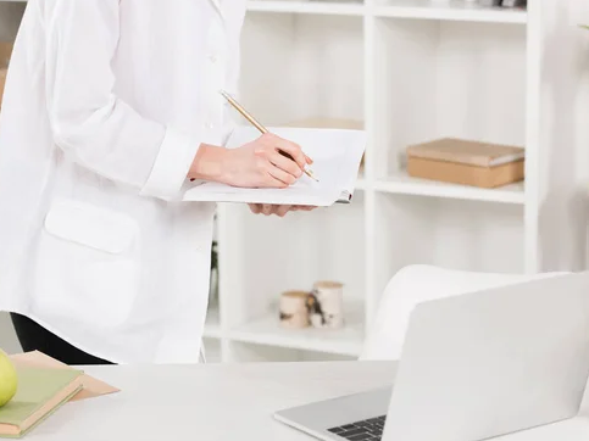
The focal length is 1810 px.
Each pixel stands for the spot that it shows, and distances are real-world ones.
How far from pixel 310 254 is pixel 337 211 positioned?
0.16 m

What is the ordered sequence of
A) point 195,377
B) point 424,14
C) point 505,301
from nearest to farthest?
point 505,301 < point 195,377 < point 424,14

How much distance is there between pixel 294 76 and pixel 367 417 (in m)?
3.08

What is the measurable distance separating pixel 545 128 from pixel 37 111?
71.4 inches

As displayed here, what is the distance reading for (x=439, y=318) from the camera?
6.94 feet

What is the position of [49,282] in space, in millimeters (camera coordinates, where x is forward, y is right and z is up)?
(3236, -440, -111)

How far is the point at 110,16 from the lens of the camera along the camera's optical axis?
9.81ft

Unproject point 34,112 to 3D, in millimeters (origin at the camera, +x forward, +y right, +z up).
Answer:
(3182, -459, 191)

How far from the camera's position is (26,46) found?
10.3ft

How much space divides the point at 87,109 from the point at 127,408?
26.3 inches

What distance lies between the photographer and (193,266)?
10.9 feet

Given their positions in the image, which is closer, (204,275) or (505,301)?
(505,301)

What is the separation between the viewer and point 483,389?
2.26 meters

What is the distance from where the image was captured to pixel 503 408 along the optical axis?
90.8 inches

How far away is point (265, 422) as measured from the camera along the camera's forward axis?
2395 millimetres

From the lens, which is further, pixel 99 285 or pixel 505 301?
pixel 99 285

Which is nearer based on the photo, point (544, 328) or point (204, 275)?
point (544, 328)

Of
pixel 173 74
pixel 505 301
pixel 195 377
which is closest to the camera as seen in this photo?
pixel 505 301

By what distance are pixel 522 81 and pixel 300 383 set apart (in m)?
2.59

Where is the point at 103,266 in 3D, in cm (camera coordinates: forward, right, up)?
(323, -34, -8)

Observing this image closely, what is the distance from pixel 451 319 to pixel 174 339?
4.17ft

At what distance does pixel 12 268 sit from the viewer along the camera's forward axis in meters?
3.27

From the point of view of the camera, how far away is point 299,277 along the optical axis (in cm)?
561
